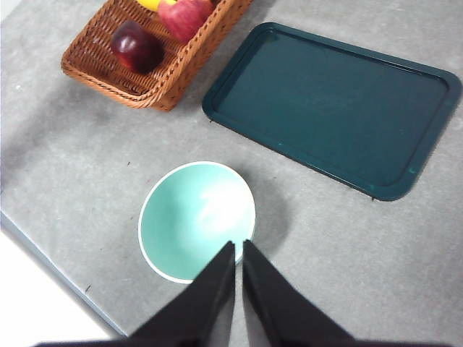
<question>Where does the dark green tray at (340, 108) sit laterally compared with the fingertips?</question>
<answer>12 cm to the right, approximately.</answer>
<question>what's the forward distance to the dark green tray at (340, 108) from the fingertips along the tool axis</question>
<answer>Still 27 cm.</answer>
